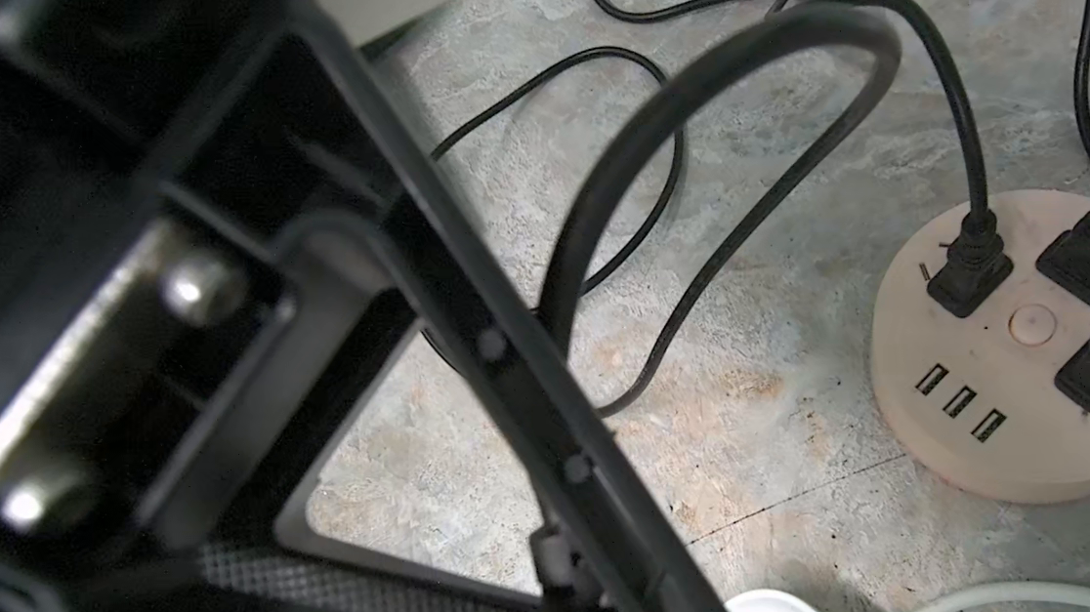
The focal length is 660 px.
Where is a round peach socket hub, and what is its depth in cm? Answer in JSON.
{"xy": [980, 416], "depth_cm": 23.4}
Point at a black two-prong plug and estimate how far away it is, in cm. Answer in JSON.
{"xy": [1084, 262], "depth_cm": 22.8}
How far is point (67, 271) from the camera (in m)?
0.048
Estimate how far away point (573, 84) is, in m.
0.380
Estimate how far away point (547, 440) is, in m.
0.068
